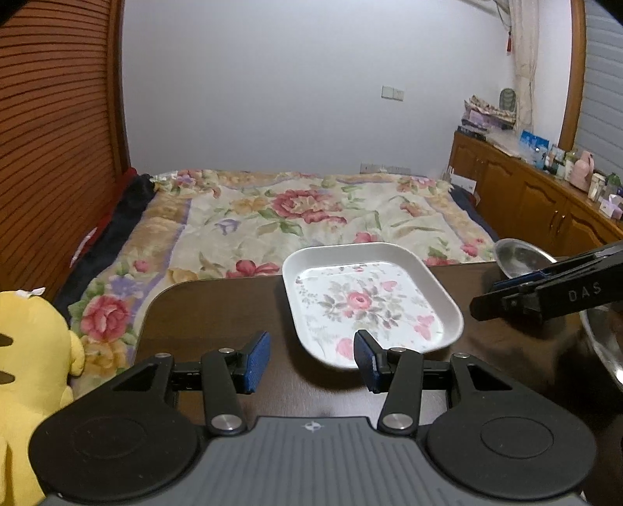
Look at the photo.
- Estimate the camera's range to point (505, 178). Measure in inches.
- 56.4 in, roughly.
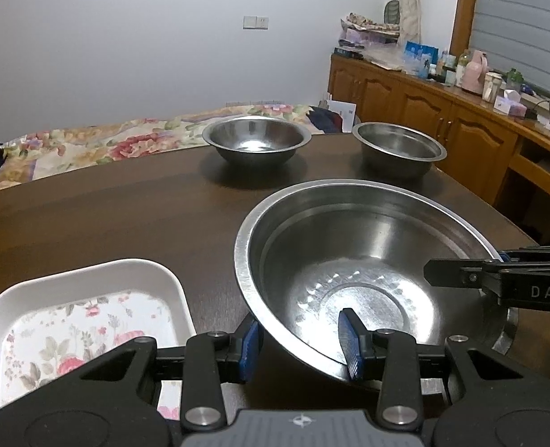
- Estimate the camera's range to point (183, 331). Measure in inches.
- 6.8 in, roughly.
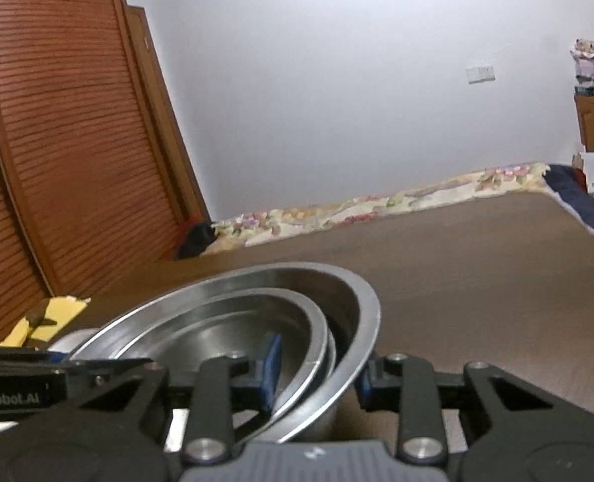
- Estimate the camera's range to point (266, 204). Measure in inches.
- 94.9 in, roughly.
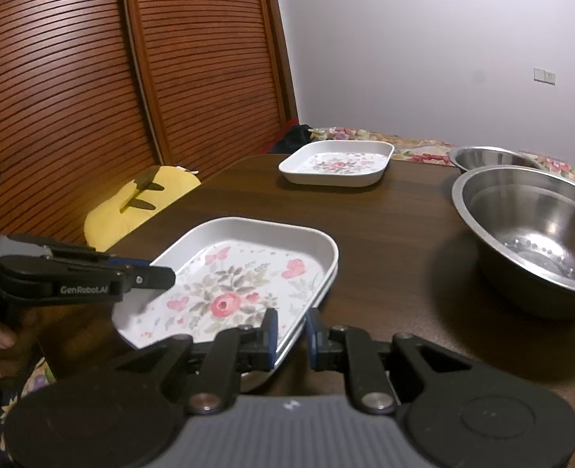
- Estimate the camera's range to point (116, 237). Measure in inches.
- 23.4 in, roughly.
